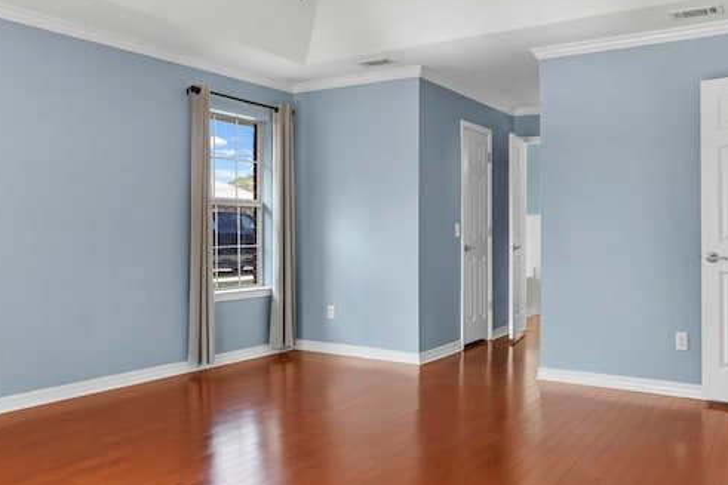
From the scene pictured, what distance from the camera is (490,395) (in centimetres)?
477

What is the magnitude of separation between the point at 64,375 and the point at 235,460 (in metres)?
1.80

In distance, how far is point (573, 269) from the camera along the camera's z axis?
520 cm

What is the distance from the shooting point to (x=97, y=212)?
15.5 feet

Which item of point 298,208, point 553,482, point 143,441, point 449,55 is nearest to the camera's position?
point 553,482

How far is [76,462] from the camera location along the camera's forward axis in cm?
336

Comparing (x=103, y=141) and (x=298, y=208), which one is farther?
(x=298, y=208)

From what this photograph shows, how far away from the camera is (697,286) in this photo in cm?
469

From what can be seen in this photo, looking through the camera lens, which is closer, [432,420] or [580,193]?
[432,420]

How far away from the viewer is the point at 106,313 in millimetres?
4791

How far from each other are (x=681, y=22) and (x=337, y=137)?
9.76 ft

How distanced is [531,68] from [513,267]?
239cm

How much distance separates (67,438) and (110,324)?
1.22 metres

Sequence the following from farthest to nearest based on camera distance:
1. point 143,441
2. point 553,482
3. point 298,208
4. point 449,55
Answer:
point 298,208, point 449,55, point 143,441, point 553,482

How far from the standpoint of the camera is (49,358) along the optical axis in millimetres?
4419

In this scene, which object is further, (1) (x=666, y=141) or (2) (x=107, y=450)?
(1) (x=666, y=141)

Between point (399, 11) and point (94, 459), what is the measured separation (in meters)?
3.63

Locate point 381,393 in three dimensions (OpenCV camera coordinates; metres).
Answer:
(0.12, 1.06, 4.77)

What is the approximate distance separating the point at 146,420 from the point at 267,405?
0.77m

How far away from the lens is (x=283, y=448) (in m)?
3.56

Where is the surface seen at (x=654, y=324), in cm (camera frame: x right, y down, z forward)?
(206, 58, 485)

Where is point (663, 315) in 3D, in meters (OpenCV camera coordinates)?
(2.11, 0.51, 4.82)

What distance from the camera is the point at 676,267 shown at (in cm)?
478
